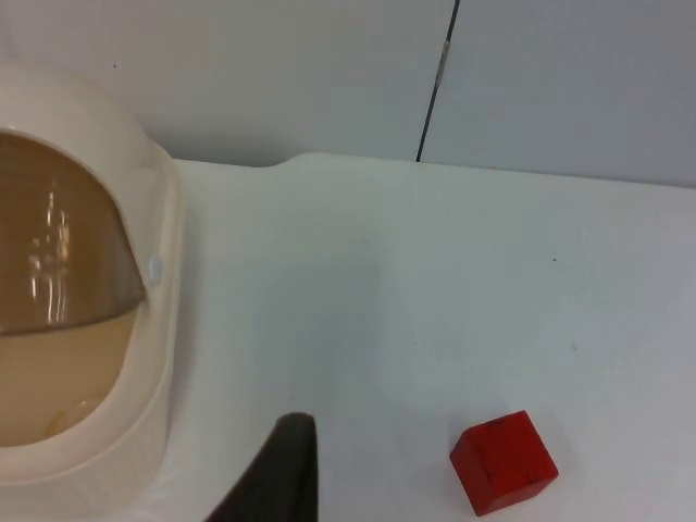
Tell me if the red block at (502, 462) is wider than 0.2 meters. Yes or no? No.
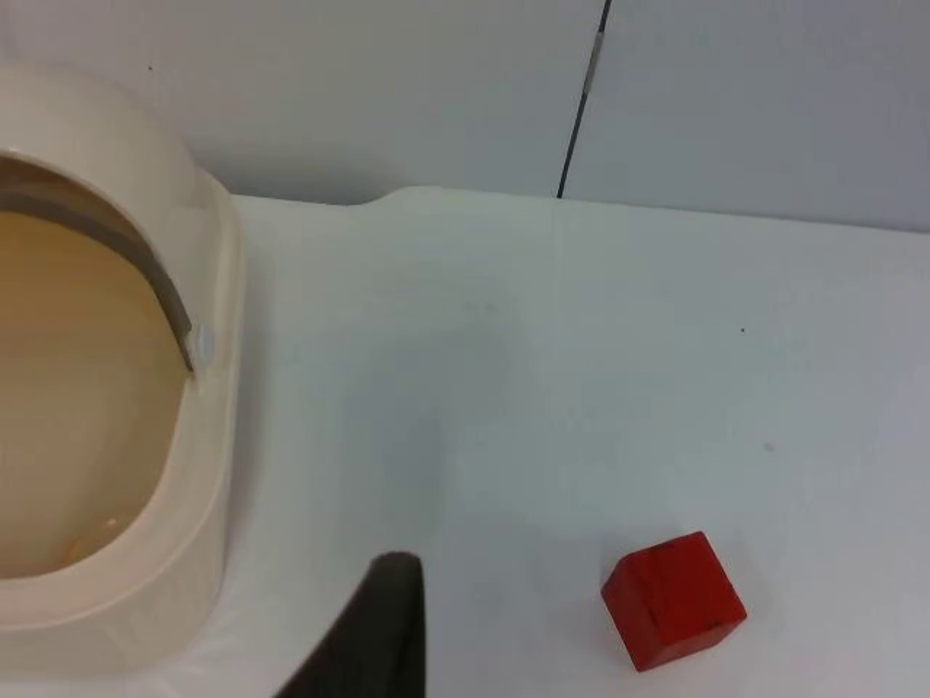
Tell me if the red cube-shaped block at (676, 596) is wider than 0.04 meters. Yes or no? Yes.
